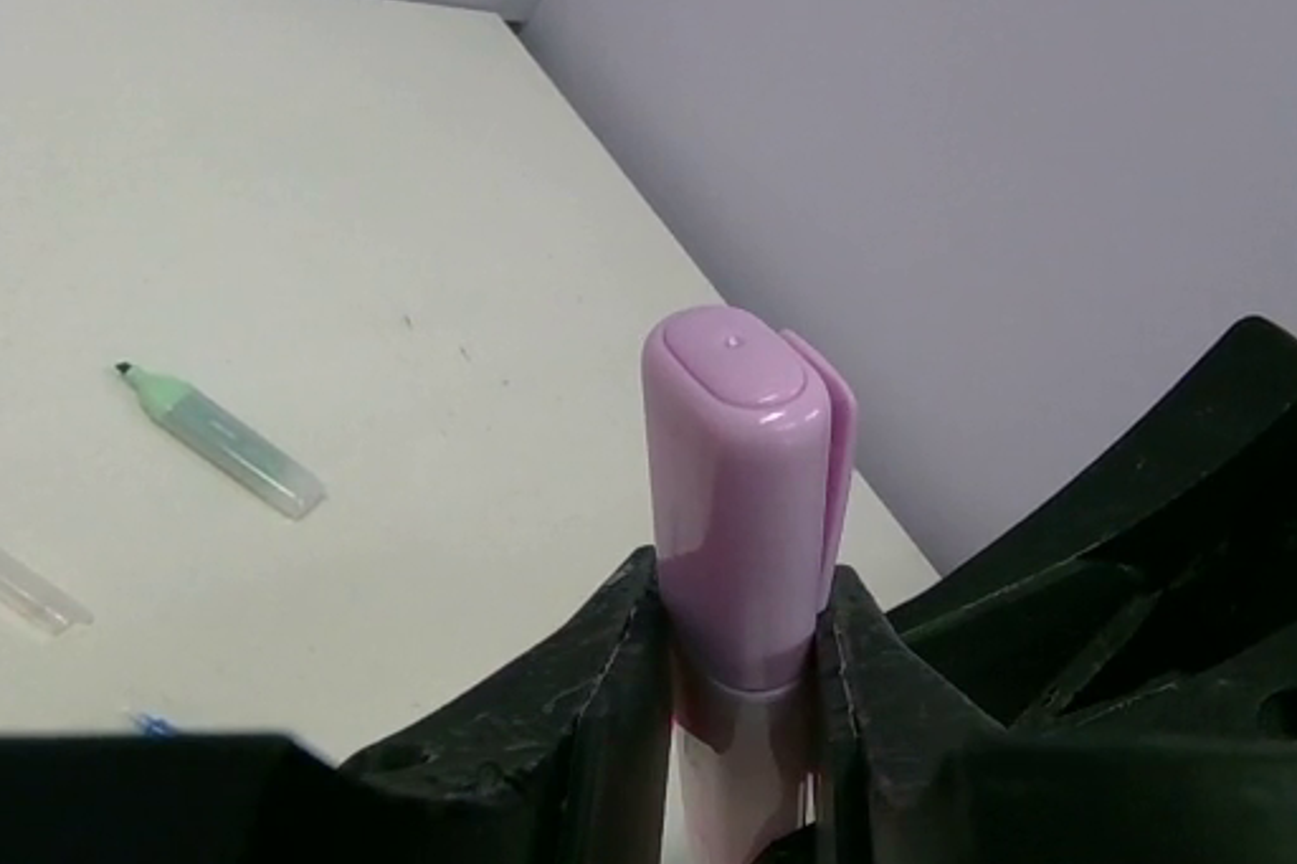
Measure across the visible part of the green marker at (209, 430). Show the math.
Actual size ≈ 10.5 cm
Edges: (120, 366), (313, 506)
Size in the image = √((313 - 120)² + (506 - 366)²) = 238 px
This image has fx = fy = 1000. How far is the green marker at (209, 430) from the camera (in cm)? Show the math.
Depth = focal length · actual size / size in the image = 1000 · 10.5 / 238 = 44.1 cm
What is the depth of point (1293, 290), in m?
0.629
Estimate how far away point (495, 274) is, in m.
0.652
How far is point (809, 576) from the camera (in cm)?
11.6
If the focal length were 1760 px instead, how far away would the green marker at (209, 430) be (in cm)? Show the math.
Depth = focal length · actual size / size in the image = 1760 · 10.5 / 238 = 77.6 cm
